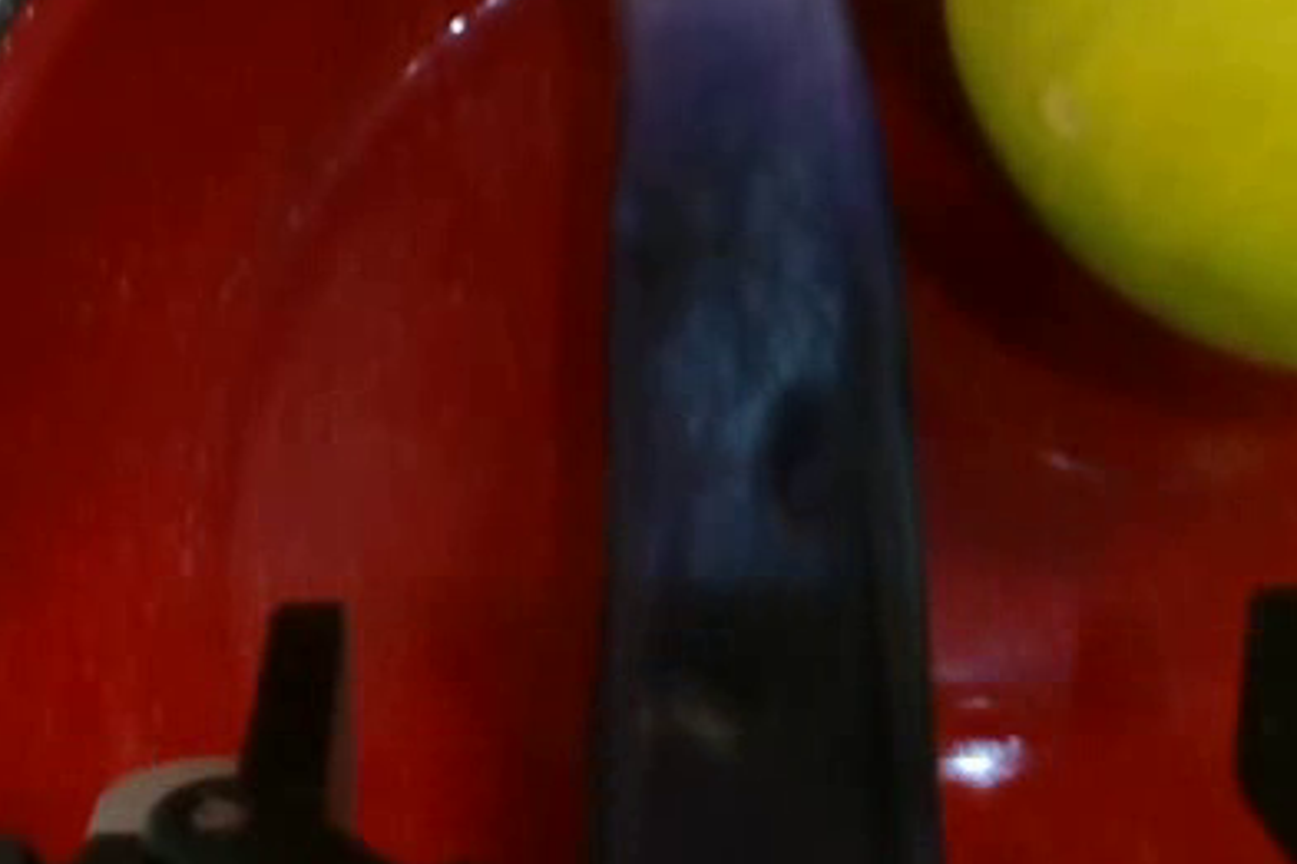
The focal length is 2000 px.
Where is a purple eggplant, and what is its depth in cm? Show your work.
Location: (749, 514)
Endpoints: (611, 290), (899, 278)
Size in the image = √((899 - 611)² + (290 - 278)²) = 288 px
True size ≈ 3.0 cm
Distance from the camera = focal length × true size / size in the image = 2000 × 3.0 / 288 = 20.8 cm
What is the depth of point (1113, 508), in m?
0.234
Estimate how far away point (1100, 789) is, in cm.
22.7
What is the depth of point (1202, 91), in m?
0.184
